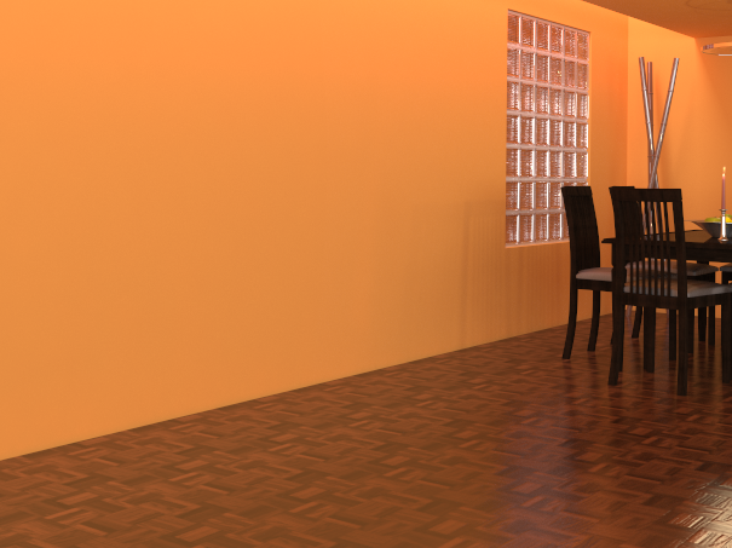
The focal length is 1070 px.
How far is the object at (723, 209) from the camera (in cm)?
467.1
